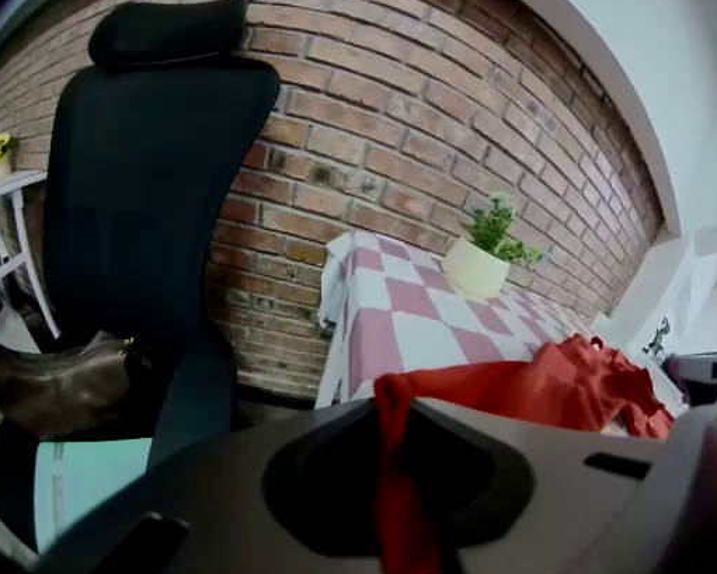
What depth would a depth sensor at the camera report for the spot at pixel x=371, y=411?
3.5 inches
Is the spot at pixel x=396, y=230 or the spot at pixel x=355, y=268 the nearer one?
the spot at pixel x=355, y=268
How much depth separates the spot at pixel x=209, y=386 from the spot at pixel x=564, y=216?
9.4 inches
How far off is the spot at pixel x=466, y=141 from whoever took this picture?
14.6 inches
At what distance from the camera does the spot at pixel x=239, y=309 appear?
21.9 inches
